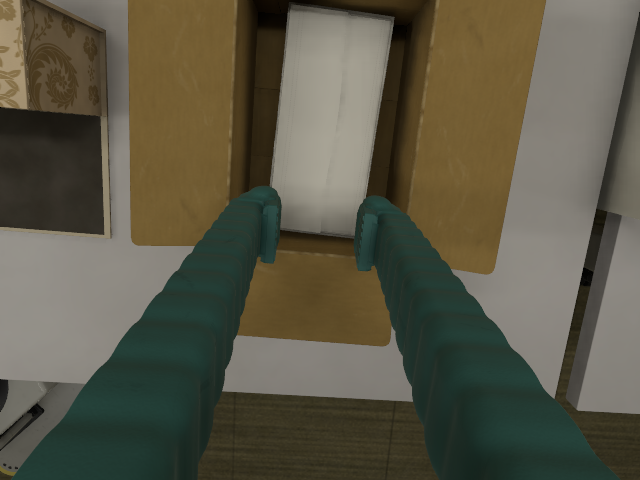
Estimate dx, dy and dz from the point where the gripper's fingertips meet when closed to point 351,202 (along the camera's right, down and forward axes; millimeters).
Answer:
(31, -26, 103)

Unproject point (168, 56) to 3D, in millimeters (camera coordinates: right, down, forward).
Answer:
(-106, -128, 303)

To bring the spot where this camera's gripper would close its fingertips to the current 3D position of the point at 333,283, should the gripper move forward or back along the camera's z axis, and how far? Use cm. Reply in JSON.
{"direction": "forward", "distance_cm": 5.5}

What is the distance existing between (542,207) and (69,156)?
494 millimetres

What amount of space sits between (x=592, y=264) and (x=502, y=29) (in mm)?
396

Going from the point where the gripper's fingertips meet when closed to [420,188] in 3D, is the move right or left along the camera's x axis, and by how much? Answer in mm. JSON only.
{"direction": "right", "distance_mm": 80}

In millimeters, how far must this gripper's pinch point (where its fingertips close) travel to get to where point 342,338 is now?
105

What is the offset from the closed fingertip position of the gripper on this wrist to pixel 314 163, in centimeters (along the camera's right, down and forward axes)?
(-0.4, -6.1, 9.3)

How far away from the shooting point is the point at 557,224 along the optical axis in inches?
18.37

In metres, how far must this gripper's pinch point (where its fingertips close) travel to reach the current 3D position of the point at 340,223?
0.109

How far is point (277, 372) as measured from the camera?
504 mm

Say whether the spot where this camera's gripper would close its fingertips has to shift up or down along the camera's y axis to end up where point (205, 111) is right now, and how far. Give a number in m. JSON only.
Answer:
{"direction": "up", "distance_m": 0.086}

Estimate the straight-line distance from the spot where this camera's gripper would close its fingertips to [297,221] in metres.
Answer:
0.108

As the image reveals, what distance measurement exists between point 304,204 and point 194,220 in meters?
0.108

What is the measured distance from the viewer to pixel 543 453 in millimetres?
79

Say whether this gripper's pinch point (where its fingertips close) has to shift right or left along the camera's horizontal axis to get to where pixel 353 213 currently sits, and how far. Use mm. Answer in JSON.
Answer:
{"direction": "right", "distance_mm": 33}

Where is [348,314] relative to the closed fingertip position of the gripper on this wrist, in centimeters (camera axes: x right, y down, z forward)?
(2.5, 7.0, 5.3)

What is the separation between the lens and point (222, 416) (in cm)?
137.1

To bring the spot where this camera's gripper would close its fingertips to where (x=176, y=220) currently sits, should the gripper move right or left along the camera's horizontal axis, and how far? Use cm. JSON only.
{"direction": "left", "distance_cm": 10.9}

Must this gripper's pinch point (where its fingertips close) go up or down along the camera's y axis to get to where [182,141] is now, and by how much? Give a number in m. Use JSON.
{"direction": "up", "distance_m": 0.063}
